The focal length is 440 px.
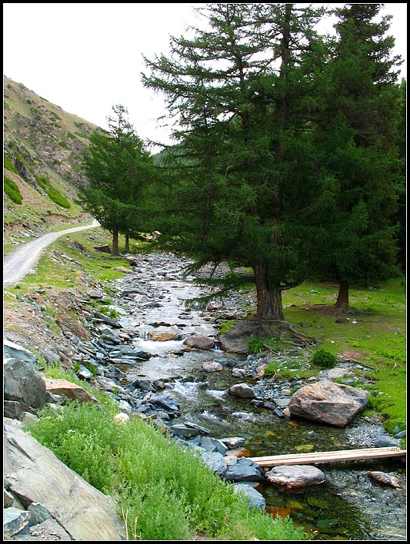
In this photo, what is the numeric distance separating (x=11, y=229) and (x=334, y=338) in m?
28.4

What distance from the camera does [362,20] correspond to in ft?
86.1

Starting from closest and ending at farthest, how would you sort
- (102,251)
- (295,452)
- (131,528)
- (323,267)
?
(131,528)
(295,452)
(323,267)
(102,251)

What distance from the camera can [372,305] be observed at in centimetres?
2461

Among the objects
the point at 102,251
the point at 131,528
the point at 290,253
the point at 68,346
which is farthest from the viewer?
the point at 102,251

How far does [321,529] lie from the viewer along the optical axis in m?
7.20

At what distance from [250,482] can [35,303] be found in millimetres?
10864

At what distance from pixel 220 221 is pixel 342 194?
5558mm

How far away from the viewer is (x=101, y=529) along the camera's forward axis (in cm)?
468

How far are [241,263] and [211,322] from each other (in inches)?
174

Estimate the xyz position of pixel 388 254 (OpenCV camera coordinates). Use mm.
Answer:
(9675, -915, 23141)

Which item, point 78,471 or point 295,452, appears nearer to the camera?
point 78,471

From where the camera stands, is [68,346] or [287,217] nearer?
[68,346]

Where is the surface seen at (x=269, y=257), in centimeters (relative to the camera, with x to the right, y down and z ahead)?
(265, -58, 1795)

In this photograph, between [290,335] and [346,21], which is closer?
[290,335]

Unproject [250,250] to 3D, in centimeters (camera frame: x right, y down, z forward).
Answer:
(186, -90, 1795)

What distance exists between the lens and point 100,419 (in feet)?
22.0

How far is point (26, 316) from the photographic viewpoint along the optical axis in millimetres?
13859

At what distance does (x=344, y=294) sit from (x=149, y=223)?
10.9 m

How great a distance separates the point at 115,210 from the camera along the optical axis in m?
19.7

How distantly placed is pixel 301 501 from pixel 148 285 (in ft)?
87.8

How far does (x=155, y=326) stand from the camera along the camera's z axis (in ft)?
72.6

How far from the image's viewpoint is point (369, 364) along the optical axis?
15.2 metres
